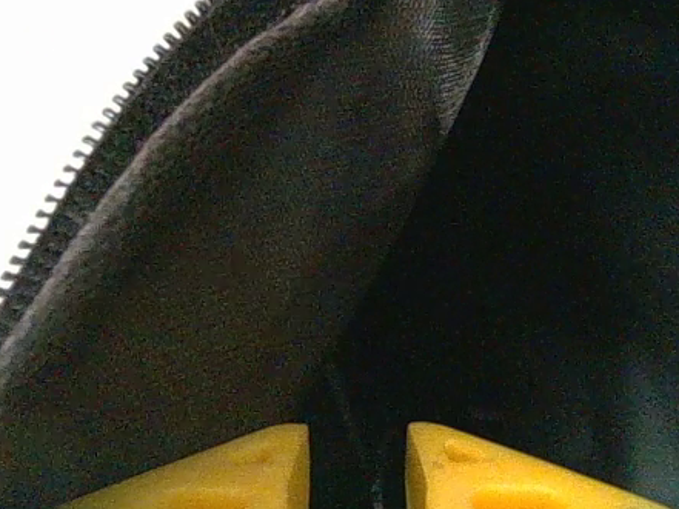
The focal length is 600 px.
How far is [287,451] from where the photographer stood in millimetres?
81

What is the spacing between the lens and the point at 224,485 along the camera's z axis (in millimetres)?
73

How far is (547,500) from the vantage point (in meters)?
0.071

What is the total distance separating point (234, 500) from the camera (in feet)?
0.236

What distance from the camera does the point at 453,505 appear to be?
0.222ft

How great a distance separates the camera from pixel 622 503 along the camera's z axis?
0.066 metres
